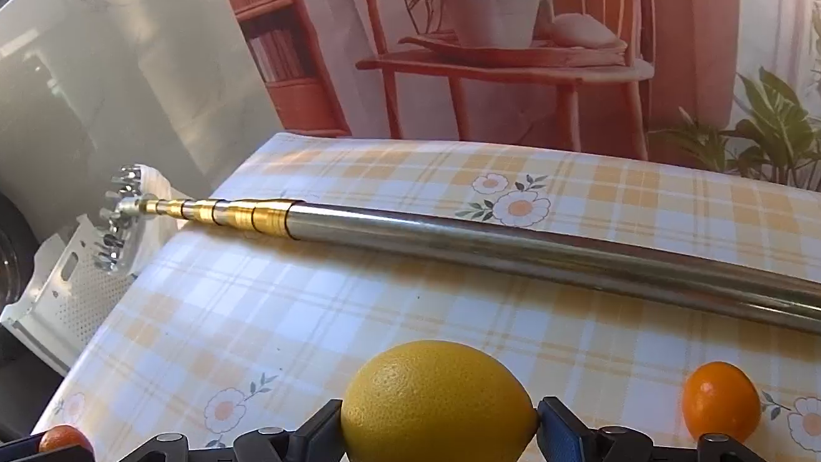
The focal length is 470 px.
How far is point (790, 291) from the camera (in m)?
0.192
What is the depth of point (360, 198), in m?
0.363
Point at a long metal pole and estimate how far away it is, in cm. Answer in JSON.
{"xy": [657, 275], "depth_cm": 22.2}
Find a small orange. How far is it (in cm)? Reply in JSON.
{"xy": [719, 399], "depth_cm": 16.8}
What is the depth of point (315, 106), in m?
0.813
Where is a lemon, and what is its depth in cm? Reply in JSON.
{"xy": [435, 419], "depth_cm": 11.4}
